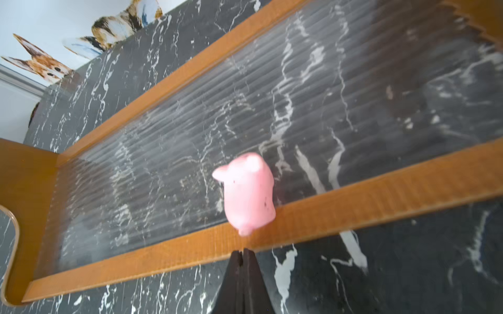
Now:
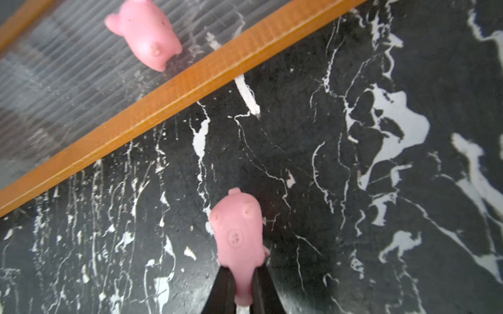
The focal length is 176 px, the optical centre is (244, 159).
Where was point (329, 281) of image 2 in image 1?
out of view
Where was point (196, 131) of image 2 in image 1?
[280, 261]
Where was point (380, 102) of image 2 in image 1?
out of view
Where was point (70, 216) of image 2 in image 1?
[133, 307]
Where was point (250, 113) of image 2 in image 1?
[352, 262]
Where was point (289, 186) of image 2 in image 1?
out of view
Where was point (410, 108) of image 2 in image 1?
out of view
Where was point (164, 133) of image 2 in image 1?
hidden
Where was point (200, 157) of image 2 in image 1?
[282, 297]
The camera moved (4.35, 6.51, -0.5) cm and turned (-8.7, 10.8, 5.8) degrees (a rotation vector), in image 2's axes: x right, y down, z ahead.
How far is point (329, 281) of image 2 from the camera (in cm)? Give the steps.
Match in image 1: out of view, so can't triangulate
Depth ≈ 10.3 cm
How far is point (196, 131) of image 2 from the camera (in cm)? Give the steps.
Match in image 1: (280, 261)
Lens distortion: small, but non-square pixels can throw off triangulation
Depth ≈ 13.7 cm
